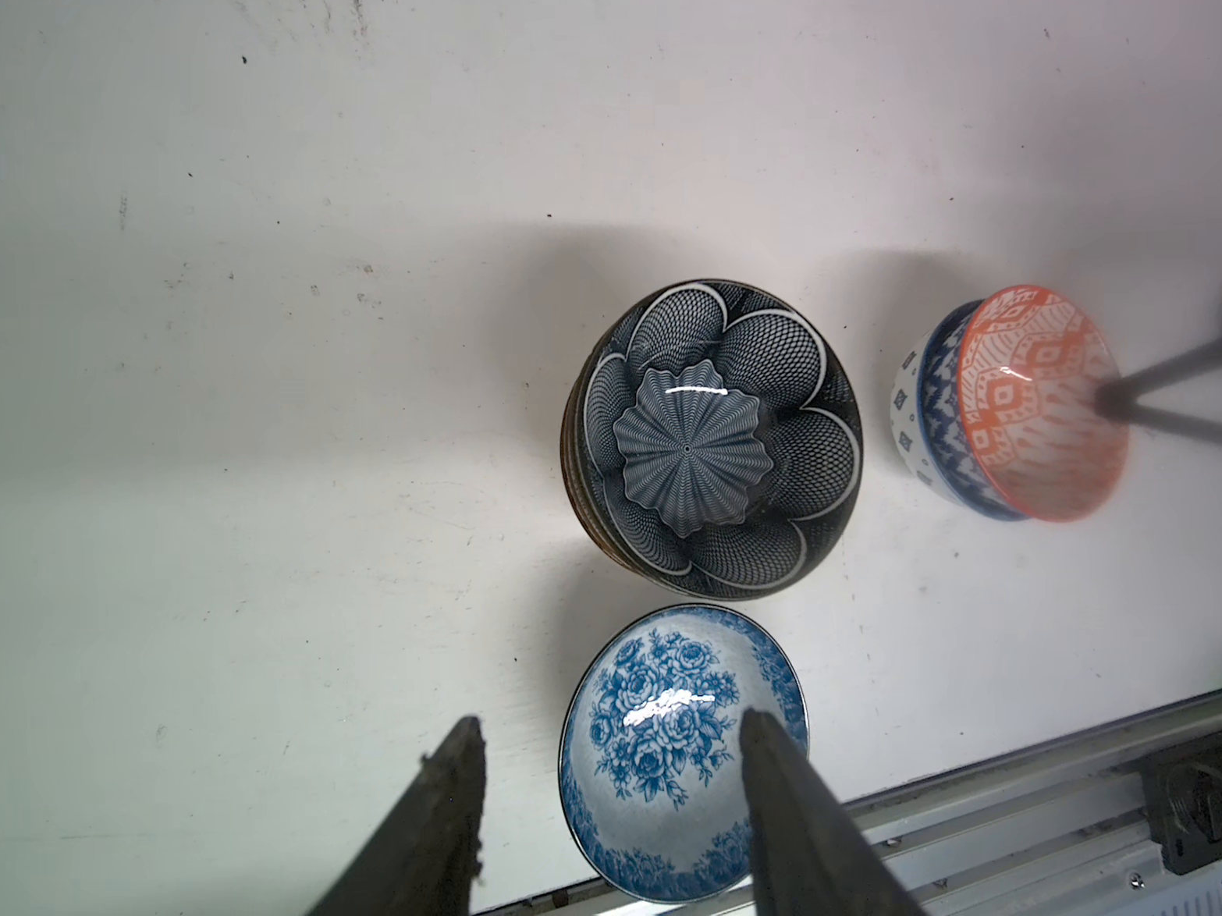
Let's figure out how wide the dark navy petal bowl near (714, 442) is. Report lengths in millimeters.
around 114 millimeters

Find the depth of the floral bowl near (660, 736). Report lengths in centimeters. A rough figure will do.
around 28 centimeters

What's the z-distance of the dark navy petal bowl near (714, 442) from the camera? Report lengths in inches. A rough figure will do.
around 10 inches

